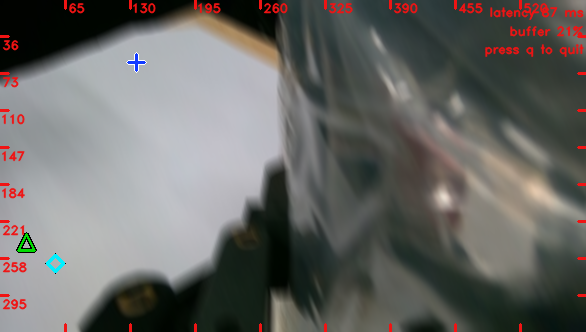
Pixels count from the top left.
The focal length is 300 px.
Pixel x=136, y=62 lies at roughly 54.9 cm from the camera.
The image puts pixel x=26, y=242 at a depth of 33.5 cm.
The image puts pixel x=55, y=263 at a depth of 32.1 cm.
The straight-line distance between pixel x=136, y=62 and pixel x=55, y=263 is 37.4 cm.
